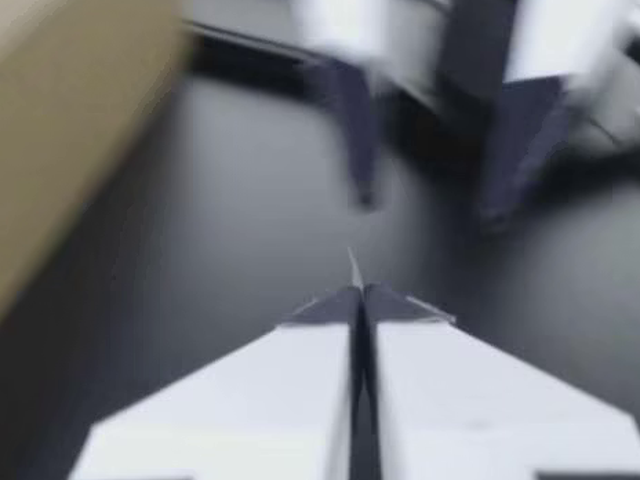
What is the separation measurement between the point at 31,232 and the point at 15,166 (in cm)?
4.2

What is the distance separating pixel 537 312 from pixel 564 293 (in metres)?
0.025

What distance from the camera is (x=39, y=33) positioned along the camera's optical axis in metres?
0.395

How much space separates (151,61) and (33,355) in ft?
0.719

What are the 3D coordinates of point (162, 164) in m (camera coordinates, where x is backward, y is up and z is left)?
(-0.515, 0.043, 0.091)

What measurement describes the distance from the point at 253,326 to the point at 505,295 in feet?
0.448

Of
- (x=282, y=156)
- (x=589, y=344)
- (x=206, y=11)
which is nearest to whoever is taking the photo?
(x=589, y=344)

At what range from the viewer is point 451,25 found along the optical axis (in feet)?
1.828

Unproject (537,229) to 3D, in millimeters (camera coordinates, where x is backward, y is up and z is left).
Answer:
(-511, 6, -127)

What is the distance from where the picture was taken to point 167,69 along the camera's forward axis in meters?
0.580

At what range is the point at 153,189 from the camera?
497mm

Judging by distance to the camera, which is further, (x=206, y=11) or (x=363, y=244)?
(x=206, y=11)

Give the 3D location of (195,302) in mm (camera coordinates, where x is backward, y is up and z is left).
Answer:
(-434, -31, 61)

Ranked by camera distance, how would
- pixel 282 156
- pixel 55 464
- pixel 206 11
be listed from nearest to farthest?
pixel 55 464, pixel 282 156, pixel 206 11

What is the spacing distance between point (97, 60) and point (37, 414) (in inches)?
7.44

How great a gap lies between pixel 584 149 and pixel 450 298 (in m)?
0.159

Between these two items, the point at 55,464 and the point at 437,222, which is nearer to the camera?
the point at 55,464

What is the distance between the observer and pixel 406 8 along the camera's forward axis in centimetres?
65.9

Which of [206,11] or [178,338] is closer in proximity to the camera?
[178,338]

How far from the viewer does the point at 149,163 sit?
51.5 cm

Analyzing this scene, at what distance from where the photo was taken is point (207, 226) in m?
0.478

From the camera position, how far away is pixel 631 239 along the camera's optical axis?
51.5cm

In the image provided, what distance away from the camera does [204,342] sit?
415mm
